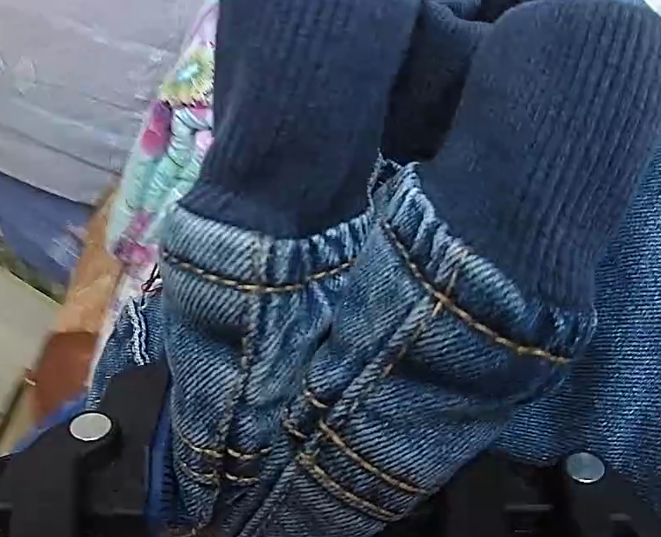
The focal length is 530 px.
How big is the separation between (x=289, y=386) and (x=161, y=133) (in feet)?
1.990

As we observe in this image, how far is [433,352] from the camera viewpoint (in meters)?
0.070

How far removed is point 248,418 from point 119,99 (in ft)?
3.738

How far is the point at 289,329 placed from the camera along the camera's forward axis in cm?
7.6

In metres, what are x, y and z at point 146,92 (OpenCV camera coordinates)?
(-0.387, -0.370, 1.037)

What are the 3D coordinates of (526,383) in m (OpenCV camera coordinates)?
(0.028, 0.017, 0.073)

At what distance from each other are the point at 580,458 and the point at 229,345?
6.2cm

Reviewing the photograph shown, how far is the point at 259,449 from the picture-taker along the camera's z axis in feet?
0.262

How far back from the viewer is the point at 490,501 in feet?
0.238

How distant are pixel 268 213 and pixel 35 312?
198.8 cm

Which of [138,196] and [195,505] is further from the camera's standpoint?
[138,196]

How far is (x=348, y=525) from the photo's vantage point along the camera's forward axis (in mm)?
78

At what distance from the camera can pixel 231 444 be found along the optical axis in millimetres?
79

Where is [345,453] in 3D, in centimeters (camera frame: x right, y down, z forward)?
(0.3, 2.7, 7.4)

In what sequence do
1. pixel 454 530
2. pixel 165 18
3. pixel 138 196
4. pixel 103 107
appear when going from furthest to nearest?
1. pixel 103 107
2. pixel 165 18
3. pixel 138 196
4. pixel 454 530

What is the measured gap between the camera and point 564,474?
0.255 feet

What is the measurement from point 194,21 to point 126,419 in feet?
3.200

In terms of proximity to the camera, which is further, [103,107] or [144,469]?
[103,107]

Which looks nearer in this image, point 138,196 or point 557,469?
point 557,469

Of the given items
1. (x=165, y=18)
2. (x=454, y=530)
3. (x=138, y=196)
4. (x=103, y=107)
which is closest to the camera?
(x=454, y=530)

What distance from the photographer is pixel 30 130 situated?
1.110 metres

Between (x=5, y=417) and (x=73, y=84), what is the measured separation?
1180mm

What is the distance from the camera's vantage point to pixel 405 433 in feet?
0.241
